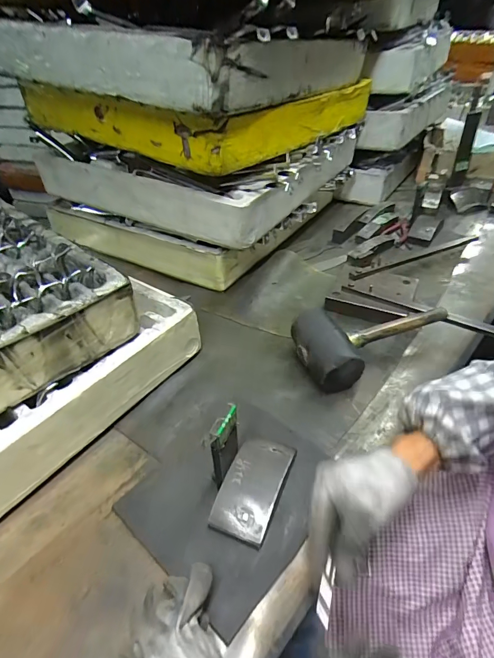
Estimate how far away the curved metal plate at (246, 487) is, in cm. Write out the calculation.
Opposite edges: (269, 441), (232, 537)
Real size ≈ 11.3 cm
Apparent size = √((269 - 232)² + (537 - 441)²) = 103 px
Focal length ≈ 370 px
Distance from the camera = focal length × real size / apparent size = 370 × 11.3 / 103 = 40.6 cm
